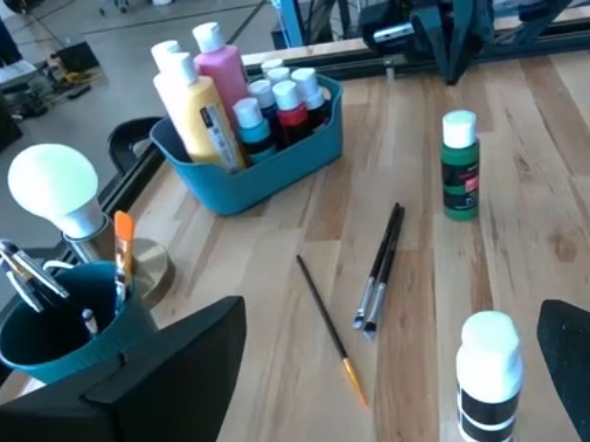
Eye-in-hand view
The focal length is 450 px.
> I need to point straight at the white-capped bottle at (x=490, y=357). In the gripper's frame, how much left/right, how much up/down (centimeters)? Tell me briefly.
Move 5.4 centimeters to the right and 6.4 centimeters down.
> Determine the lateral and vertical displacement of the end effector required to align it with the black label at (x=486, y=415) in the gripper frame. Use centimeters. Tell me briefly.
It's 6.0 centimeters to the right and 10.8 centimeters down.
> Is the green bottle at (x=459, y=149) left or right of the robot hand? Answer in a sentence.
In this image, the green bottle at (x=459, y=149) sits on the gripper's right.
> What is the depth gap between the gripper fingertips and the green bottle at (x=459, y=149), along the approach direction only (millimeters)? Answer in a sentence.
Counting only the direction the gripper points, the green bottle at (x=459, y=149) is ahead of the jaw tips by 282 millimeters.
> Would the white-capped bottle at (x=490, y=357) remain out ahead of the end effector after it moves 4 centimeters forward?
yes
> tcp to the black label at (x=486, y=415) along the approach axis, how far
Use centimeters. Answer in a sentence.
Along where the gripper points, the separation between its tips and the black label at (x=486, y=415) is 9.5 centimeters.
